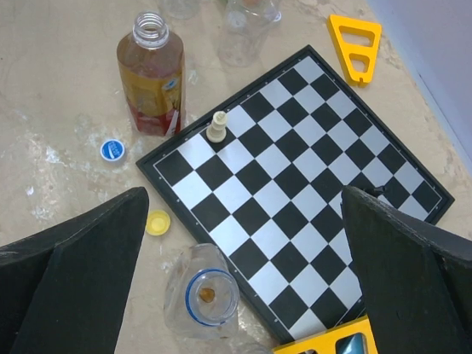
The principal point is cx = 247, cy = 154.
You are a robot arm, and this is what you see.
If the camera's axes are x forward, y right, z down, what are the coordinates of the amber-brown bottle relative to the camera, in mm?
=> (301, -87, -91)
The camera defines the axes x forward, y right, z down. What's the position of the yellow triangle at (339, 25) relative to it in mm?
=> (555, 154, -215)
